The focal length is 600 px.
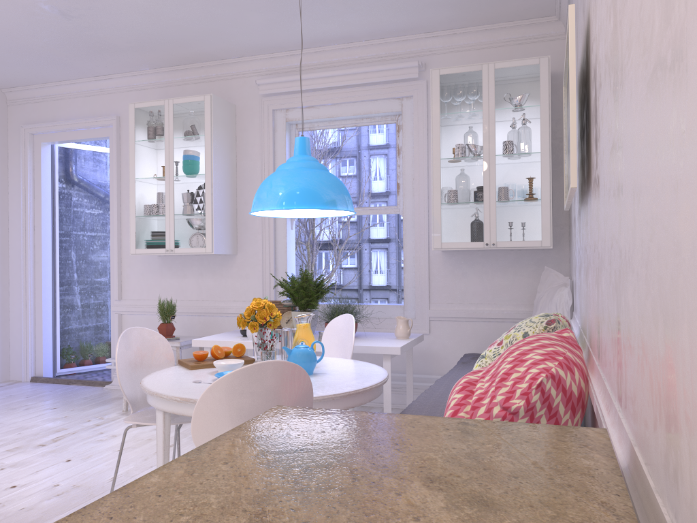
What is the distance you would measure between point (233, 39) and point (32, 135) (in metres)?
2.65

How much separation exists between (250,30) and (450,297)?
8.40 feet

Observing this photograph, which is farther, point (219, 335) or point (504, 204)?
point (219, 335)

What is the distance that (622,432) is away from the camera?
1.19m

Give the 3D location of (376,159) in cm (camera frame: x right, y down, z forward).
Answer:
(23, -86, 505)

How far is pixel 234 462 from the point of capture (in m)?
0.92

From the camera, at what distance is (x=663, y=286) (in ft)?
2.52

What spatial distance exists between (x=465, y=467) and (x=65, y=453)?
3512mm

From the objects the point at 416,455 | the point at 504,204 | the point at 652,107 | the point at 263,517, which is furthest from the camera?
the point at 504,204

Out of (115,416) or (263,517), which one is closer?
(263,517)

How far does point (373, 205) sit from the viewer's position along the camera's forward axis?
5.06m

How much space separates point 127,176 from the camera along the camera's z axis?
566 cm

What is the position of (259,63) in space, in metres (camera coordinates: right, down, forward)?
(-0.77, -1.70, 5.20)

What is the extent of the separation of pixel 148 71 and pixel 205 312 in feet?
7.41

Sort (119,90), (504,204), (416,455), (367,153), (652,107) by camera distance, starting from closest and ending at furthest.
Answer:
(652,107), (416,455), (504,204), (367,153), (119,90)

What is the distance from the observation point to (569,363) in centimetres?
192

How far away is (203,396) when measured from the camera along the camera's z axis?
182cm

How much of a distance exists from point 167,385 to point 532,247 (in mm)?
2635

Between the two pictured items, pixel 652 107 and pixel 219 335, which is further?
pixel 219 335

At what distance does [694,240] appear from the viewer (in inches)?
23.7

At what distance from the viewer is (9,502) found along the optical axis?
2.93 meters

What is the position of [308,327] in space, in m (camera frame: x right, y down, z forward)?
(-0.20, 0.33, 3.00)

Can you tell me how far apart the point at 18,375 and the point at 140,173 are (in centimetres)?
263
